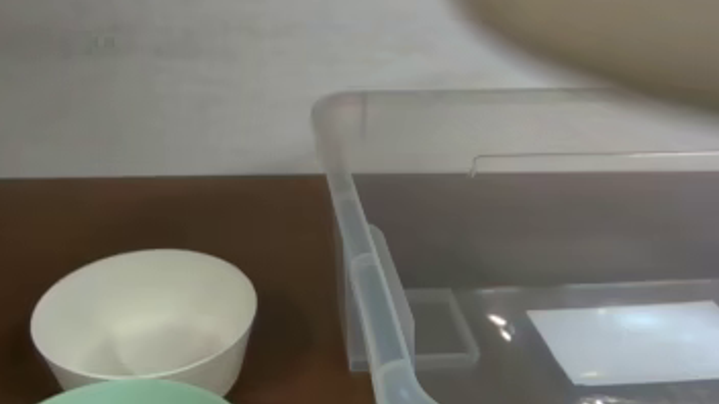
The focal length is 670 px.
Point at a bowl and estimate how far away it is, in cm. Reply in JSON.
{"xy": [148, 317], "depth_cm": 40.4}
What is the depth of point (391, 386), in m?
0.160
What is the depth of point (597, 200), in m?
0.415
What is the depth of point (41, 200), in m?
0.591
